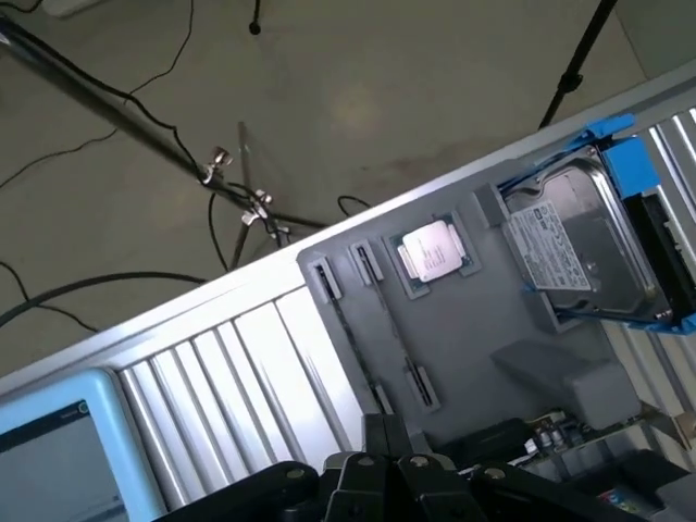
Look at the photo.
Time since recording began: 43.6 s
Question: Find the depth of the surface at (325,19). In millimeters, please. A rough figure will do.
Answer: 1265 millimetres

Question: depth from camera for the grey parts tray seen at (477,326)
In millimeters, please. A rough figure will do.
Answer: 356 millimetres

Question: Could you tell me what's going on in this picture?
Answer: A dark gripper hangs over a grey tray of computer parts, including a hard drive and a processor chip, on a ridged metal work surface beside a light blue-framed object, with cables and stand legs on the floor behind.

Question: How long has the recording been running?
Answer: The recording has been running for 43.6 seconds.

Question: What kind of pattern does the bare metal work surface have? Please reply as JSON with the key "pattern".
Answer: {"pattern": "parallel ridges and grooves"}

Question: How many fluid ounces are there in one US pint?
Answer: 16 US fluid ounces

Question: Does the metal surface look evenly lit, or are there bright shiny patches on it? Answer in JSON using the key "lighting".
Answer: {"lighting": "bright shiny patches"}

